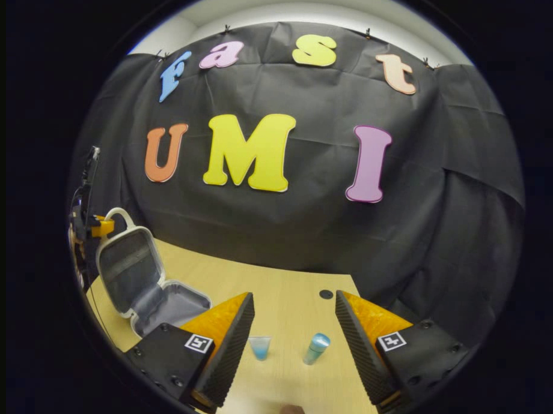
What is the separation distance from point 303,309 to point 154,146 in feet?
3.237

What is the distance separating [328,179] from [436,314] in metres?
0.957

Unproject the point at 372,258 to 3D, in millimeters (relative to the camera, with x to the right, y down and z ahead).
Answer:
(415, 243, 747)

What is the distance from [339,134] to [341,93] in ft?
0.660

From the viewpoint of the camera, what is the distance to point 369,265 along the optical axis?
0.757 meters

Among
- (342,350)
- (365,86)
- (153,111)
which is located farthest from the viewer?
(153,111)

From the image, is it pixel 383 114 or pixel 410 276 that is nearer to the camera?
pixel 383 114

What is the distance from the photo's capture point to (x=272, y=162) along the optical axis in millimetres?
682

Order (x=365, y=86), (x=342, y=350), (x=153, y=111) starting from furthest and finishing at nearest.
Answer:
(x=153, y=111), (x=365, y=86), (x=342, y=350)

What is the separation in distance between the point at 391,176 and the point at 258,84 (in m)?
0.651

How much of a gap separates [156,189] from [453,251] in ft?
4.648

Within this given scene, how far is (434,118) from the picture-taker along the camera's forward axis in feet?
1.902

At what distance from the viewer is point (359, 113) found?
0.606 m

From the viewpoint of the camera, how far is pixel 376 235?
2.359ft

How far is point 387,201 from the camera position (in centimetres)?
68.3

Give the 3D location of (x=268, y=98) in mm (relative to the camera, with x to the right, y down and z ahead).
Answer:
(-36, -464, 635)

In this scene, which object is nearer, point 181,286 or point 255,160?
point 181,286

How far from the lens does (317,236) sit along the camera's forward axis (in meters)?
0.734

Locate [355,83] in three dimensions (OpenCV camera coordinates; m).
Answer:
(0.286, -0.560, 0.579)

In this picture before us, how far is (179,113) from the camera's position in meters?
0.715

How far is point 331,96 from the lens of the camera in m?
0.605

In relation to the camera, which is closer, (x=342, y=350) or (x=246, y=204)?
(x=342, y=350)

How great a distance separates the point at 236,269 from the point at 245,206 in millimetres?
295
